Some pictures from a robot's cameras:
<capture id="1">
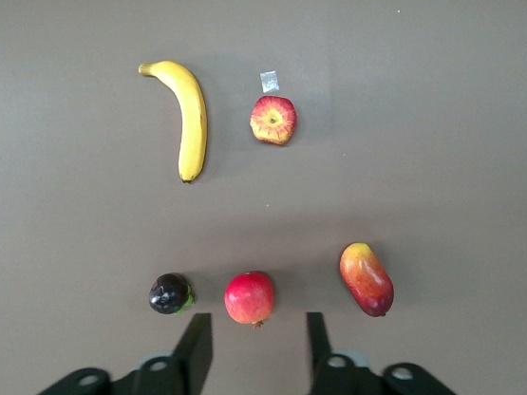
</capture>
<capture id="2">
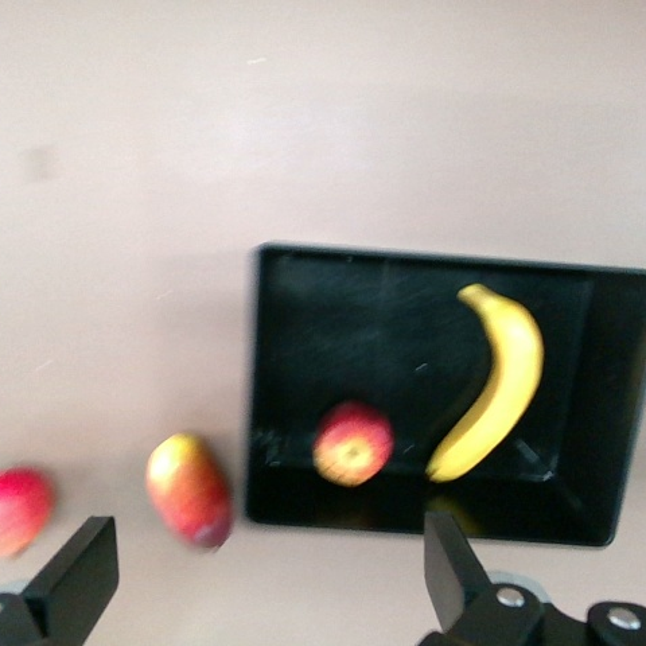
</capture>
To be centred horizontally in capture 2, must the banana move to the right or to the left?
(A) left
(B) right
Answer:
(A) left
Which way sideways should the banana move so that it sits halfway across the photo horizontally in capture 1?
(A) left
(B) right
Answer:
(B) right
